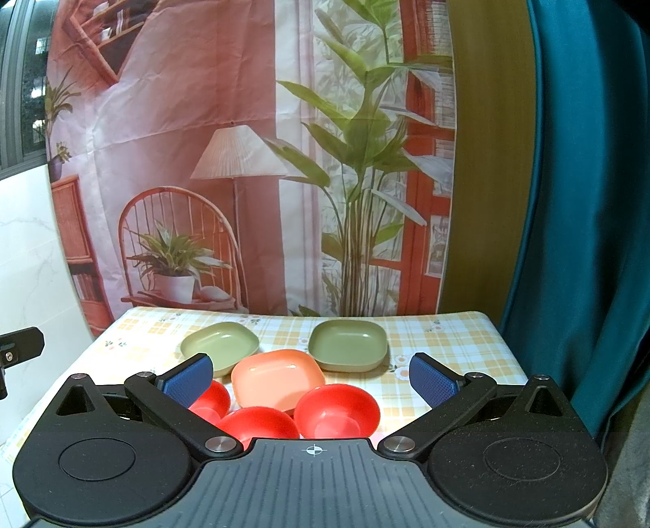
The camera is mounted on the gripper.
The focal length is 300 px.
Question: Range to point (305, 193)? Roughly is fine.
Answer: 0.66 m

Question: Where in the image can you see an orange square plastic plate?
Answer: (278, 378)

